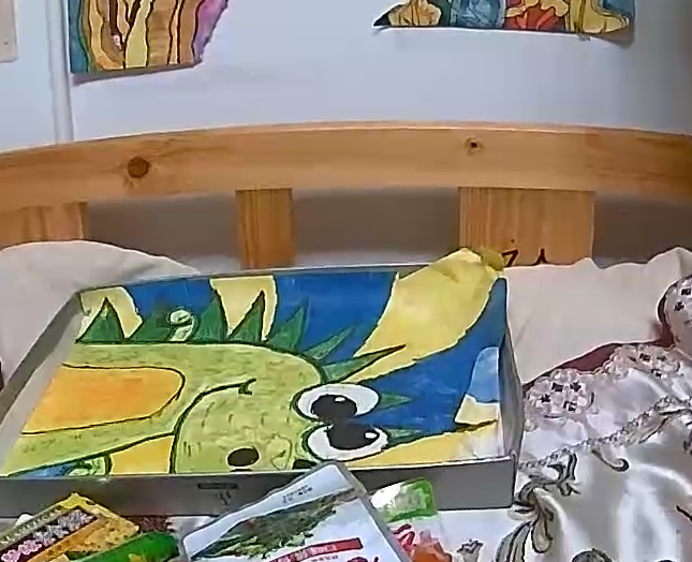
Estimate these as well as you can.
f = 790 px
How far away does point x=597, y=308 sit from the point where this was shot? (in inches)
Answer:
23.3in
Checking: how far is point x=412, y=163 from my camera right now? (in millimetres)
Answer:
681mm
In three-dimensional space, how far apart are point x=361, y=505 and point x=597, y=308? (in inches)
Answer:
11.5in
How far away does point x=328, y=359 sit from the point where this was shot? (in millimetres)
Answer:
596mm
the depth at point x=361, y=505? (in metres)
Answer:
0.385m
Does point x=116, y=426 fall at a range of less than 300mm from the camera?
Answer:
no
